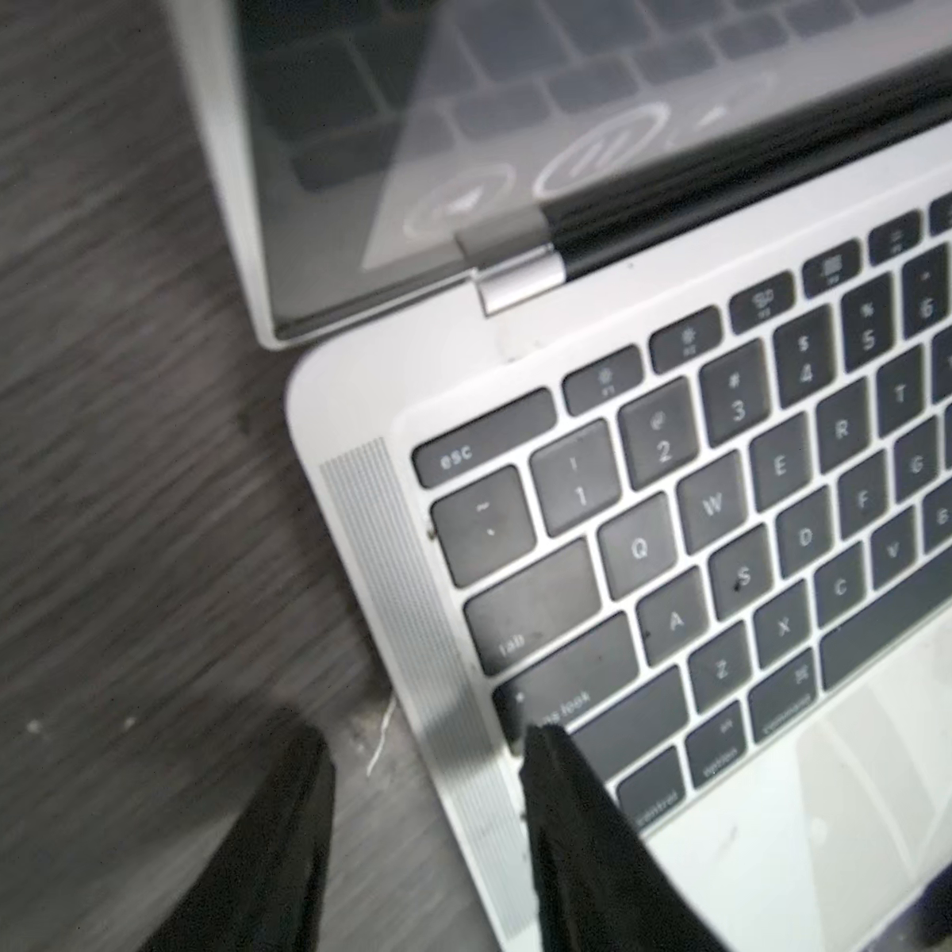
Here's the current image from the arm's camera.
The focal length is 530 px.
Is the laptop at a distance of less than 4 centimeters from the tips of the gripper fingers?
no
